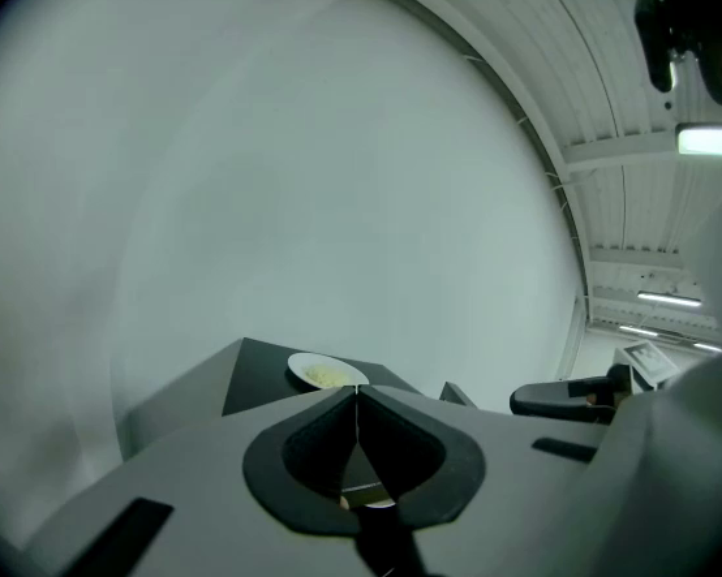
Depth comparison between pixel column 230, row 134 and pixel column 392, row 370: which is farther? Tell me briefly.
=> Pixel column 392, row 370 is farther.
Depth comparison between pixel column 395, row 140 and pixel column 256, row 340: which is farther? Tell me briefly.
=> Pixel column 395, row 140 is farther.
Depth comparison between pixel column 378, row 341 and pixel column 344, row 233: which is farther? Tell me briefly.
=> Pixel column 378, row 341 is farther.
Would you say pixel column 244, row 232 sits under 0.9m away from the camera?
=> yes
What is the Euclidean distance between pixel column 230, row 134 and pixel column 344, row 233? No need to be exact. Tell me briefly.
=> The distance is about 0.35m.
